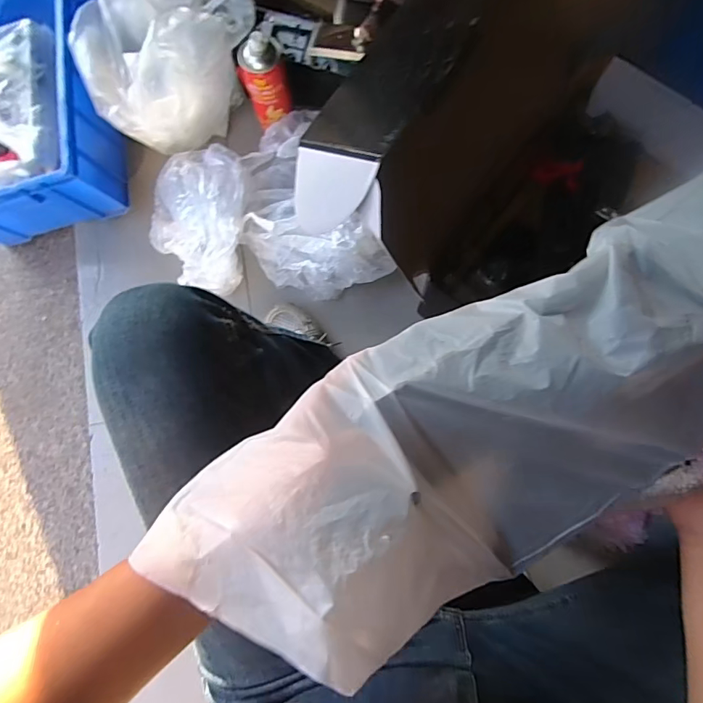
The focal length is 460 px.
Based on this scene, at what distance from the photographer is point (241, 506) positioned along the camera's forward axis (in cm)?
20.4

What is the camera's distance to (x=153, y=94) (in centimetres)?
68.0

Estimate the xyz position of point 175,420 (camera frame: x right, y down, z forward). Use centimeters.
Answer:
(-12.6, 4.9, 32.1)

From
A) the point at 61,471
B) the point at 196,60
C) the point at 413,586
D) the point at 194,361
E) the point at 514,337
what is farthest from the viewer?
the point at 61,471

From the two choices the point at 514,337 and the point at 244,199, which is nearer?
the point at 514,337

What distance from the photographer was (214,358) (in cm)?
34.2

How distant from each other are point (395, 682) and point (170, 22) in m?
0.839

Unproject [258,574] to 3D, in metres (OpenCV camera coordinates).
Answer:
(-0.039, 0.093, 0.188)

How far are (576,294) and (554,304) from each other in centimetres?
1.5

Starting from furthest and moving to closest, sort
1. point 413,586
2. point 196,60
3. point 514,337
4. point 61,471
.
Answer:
1. point 61,471
2. point 196,60
3. point 514,337
4. point 413,586

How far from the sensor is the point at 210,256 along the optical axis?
698mm

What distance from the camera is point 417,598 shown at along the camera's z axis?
21.3 centimetres

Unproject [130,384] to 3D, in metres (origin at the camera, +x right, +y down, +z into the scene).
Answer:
(-0.156, 0.024, 0.318)

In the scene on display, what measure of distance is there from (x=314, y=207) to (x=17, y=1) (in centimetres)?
71.1

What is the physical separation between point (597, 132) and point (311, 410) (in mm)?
838

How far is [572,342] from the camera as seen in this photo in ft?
0.797

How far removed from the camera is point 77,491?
0.772m

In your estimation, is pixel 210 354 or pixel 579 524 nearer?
pixel 579 524

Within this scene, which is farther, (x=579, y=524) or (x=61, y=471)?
(x=61, y=471)

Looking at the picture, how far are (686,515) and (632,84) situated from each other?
2.341 ft

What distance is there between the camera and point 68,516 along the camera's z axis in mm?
758

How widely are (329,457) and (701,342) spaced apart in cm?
21.5

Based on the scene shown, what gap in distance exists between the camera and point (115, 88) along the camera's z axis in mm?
716
